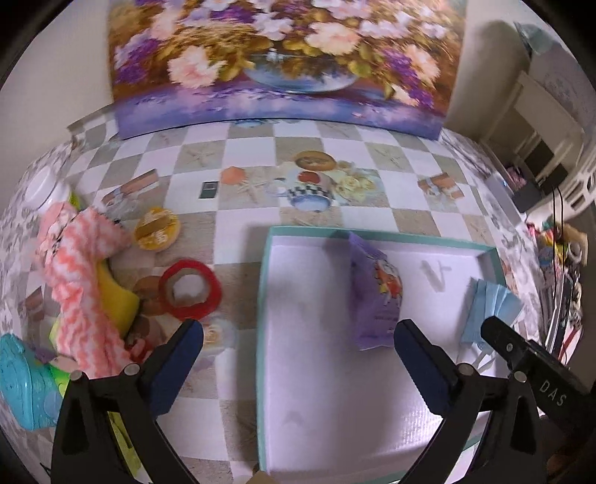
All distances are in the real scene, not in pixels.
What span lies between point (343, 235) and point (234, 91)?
10.51 inches

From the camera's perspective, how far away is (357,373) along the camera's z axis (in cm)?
17.3

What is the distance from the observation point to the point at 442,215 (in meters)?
0.27

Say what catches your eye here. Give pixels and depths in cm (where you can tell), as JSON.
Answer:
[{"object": "turquoise toy", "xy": [26, 387]}, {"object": "pink-and-white fluffy cloth", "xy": [80, 282]}, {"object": "yellow round tin", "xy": [156, 229], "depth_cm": 19.4}, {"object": "flower painting", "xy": [282, 63], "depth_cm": 23.9}, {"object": "red tape ring", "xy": [190, 288]}, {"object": "purple snack pouch", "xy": [376, 293], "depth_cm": 16.3}]

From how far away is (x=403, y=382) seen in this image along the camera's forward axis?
0.563 feet

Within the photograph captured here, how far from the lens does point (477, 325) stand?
181mm

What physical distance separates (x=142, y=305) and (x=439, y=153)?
492 millimetres

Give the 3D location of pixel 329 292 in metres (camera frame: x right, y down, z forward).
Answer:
(0.029, 0.033, 0.201)

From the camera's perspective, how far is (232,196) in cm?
23.8

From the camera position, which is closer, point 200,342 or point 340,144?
point 200,342

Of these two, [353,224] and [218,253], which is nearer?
[218,253]

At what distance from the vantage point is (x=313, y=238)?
20.6 centimetres

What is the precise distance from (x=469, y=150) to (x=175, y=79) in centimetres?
59.6

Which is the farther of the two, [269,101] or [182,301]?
[269,101]

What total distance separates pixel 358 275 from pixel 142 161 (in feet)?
1.05

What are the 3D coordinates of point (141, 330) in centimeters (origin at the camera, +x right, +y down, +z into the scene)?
(-14.4, 6.9, 16.8)

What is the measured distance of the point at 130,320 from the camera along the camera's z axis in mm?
160

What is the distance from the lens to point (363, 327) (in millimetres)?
160
